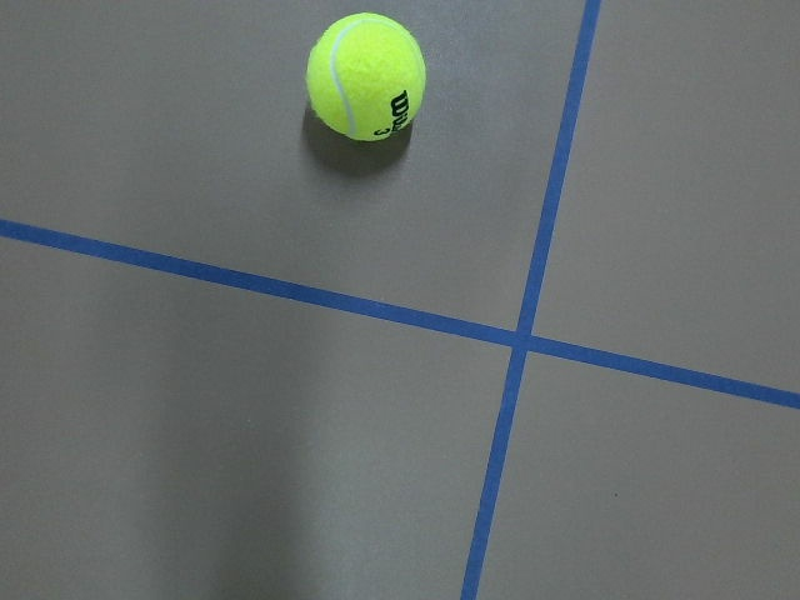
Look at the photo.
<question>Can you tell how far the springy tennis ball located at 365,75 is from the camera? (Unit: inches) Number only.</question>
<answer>12.1</answer>
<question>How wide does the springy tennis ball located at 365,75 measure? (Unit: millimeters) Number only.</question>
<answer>65</answer>
